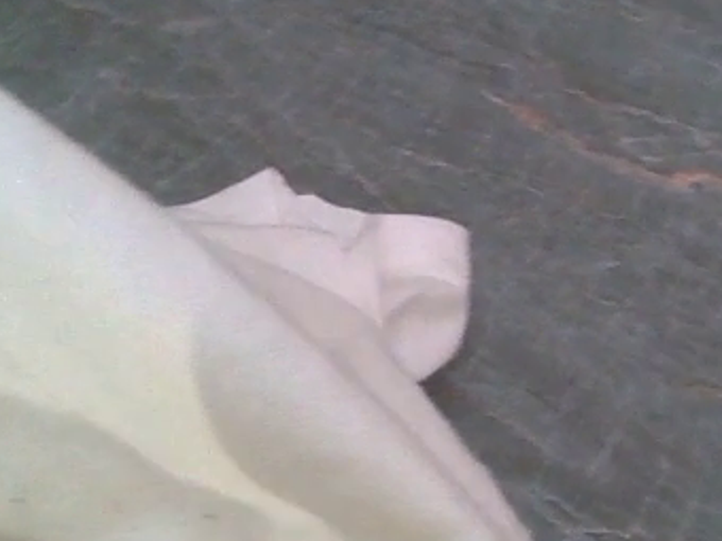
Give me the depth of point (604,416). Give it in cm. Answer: 29 cm
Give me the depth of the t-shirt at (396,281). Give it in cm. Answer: 27 cm
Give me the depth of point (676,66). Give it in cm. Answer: 40 cm
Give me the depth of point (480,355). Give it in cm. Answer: 30 cm
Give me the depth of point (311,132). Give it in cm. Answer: 37 cm
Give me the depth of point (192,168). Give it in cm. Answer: 35 cm
